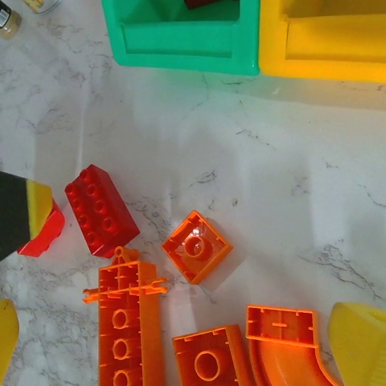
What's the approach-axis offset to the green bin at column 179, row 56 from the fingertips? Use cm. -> 15.7
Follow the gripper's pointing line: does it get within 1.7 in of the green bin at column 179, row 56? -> nope
